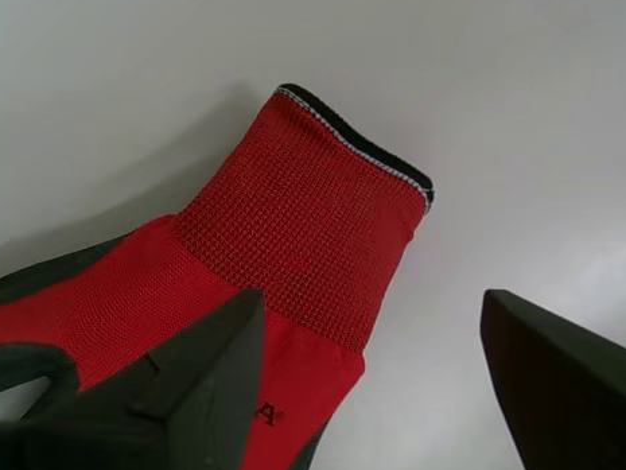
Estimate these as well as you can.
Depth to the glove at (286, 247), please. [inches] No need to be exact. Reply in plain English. The estimated depth of the glove at (286, 247) from the camera is 7 in.
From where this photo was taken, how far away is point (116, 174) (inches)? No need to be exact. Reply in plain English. Point (116, 174) has a depth from the camera of 8 in.
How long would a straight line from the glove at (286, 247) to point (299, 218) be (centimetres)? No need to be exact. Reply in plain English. Going straight from the glove at (286, 247) to point (299, 218) covers 1 cm.
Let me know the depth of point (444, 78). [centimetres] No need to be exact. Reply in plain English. In camera coordinates, point (444, 78) has a depth of 25 cm.
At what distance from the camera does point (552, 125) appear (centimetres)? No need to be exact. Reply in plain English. The camera is separated from point (552, 125) by 28 cm.
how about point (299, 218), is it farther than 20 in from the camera Nope
